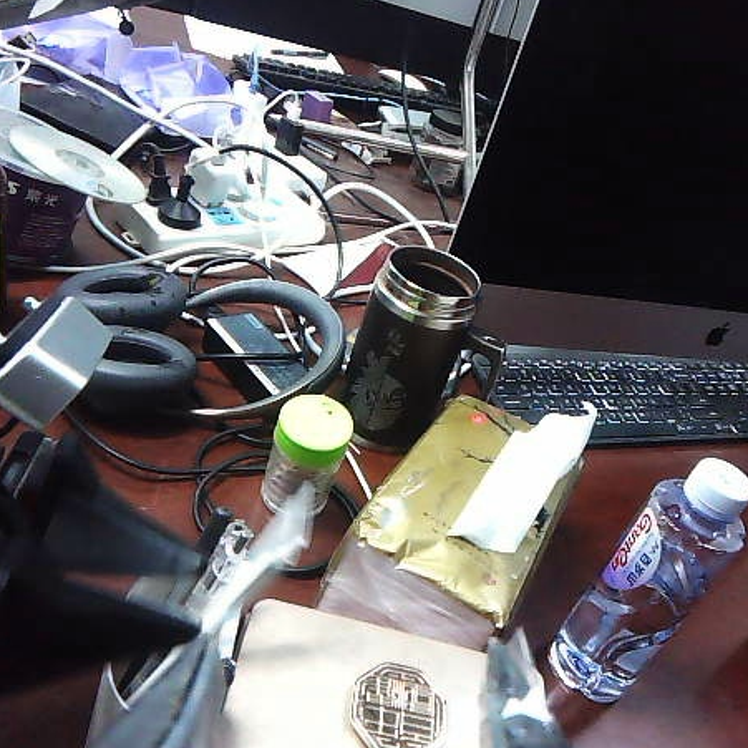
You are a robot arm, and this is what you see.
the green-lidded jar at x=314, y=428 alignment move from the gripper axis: 67 mm left / 217 mm down
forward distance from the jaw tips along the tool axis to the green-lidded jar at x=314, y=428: 342 mm
